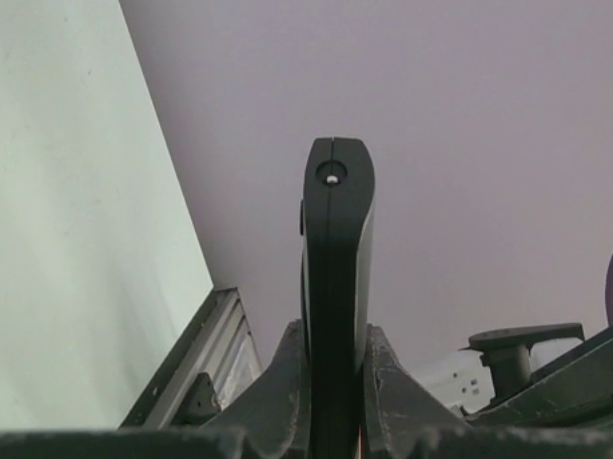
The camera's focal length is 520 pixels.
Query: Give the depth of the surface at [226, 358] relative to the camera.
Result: About 70.3 cm.
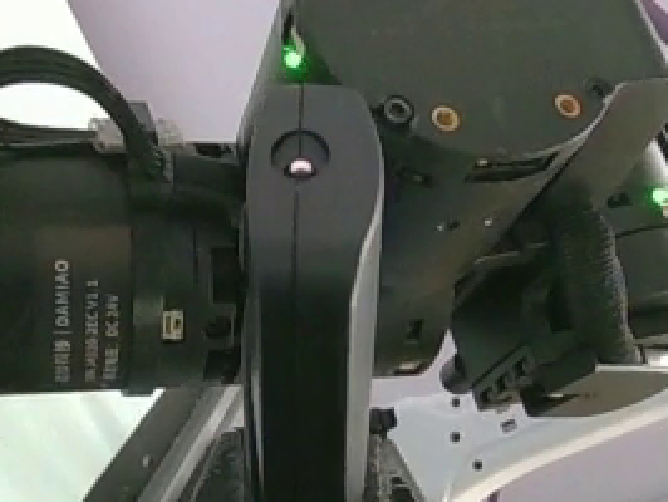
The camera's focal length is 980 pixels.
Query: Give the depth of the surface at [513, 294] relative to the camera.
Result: About 22.7 cm.
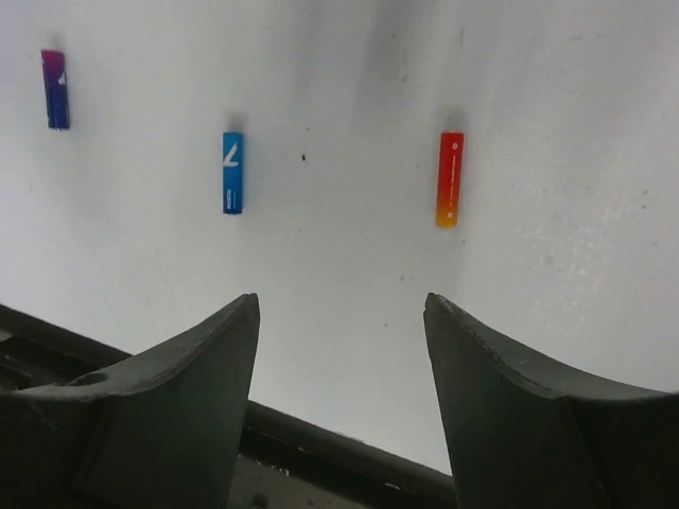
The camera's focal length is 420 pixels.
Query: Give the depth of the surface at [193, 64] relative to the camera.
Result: About 21.7 cm.
